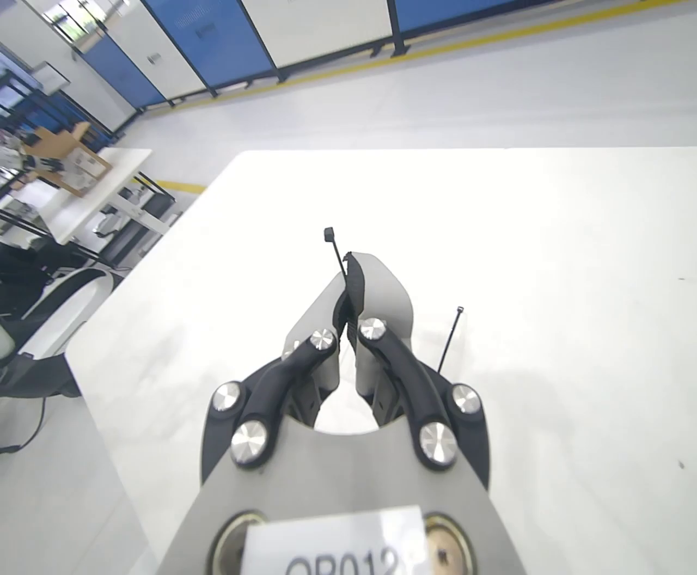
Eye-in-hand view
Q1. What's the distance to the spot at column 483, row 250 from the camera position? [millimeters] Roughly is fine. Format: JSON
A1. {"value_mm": 269}

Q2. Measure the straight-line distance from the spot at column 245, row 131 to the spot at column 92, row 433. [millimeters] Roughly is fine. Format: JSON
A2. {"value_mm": 2466}

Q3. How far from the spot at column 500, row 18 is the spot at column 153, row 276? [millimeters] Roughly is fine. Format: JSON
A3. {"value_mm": 2452}

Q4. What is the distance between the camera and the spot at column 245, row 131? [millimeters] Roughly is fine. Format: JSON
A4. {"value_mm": 2345}

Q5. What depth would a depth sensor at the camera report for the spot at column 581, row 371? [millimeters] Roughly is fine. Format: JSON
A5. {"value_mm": 192}

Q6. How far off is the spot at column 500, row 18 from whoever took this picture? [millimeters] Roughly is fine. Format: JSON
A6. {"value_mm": 1627}

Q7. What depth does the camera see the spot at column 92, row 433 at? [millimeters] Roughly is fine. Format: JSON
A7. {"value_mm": 1225}

